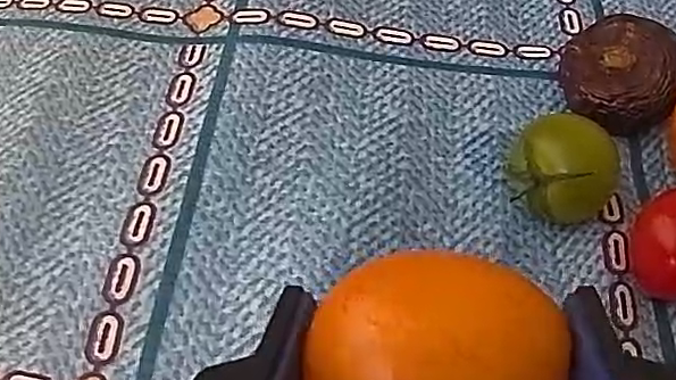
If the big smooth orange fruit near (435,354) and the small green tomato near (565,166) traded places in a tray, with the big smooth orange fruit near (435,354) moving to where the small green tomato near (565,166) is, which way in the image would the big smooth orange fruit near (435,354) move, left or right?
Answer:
right
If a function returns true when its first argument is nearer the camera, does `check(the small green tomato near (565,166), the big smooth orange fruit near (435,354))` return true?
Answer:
no
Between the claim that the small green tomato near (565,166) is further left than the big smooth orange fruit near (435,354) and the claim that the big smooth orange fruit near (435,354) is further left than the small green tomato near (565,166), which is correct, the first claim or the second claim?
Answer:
the second claim
